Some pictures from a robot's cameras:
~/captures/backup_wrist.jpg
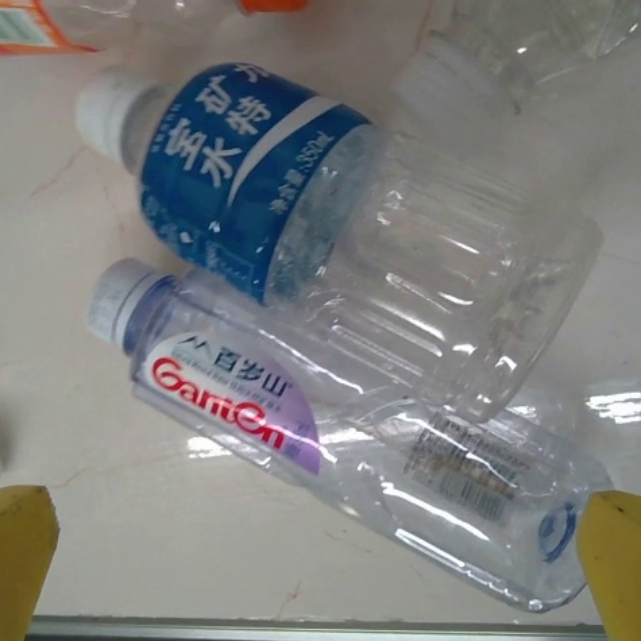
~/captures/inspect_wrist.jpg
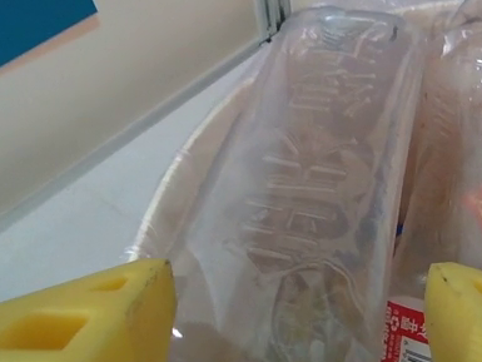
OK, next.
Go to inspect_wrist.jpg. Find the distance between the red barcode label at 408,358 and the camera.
approx. 157 mm
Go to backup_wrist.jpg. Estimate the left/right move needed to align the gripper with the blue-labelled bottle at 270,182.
12 mm left
